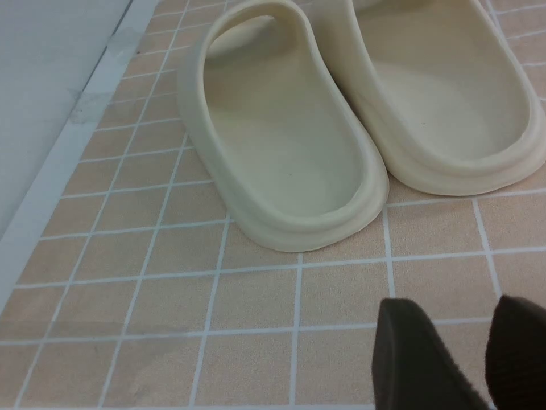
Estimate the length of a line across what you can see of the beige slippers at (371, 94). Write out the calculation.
Real size: about 19.1 cm
Edges: (197, 152), (509, 49)
Size in the image = sqrt((509 - 197)^2 + (152 - 49)^2) = 329 px
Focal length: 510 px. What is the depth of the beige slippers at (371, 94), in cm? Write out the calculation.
Distance from the camera = focal length * real size / size in the image = 510 * 19.1 / 329 = 29.6 cm
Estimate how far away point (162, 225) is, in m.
0.321
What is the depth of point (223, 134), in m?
0.320
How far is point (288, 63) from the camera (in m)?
0.329
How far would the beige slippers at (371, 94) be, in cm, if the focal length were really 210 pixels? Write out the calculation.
Distance from the camera = focal length * real size / size in the image = 210 * 19.1 / 329 = 12.2 cm
